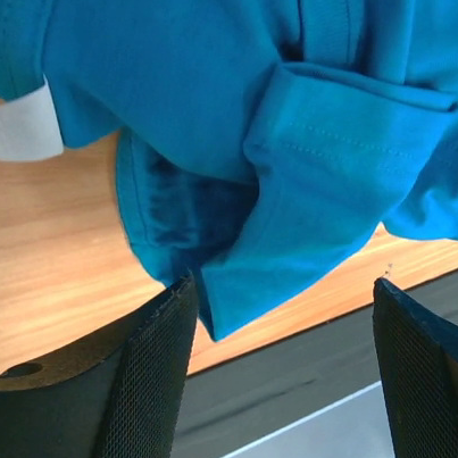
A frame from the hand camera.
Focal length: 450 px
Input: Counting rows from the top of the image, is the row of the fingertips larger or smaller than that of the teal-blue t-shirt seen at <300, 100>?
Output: larger
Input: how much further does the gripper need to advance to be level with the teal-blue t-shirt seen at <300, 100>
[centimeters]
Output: 2
